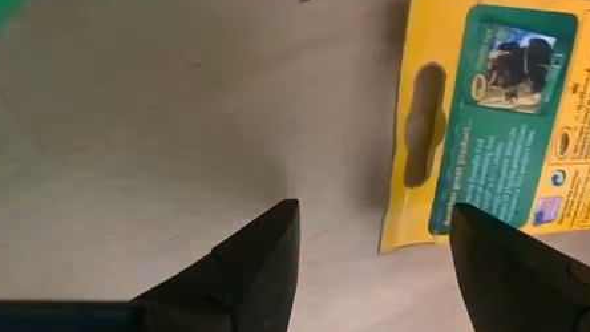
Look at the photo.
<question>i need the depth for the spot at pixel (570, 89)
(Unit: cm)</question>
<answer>The camera is 11.4 centimetres from the spot at pixel (570, 89).</answer>
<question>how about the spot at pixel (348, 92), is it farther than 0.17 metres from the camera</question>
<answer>no</answer>
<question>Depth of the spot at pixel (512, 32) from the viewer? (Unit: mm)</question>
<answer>Maybe 104 millimetres.</answer>
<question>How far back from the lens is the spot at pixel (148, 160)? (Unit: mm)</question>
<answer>About 114 millimetres.</answer>
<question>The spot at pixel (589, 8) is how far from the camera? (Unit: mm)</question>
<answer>That's 106 millimetres.</answer>
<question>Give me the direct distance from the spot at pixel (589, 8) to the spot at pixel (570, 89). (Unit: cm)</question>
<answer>About 2.2 centimetres.</answer>
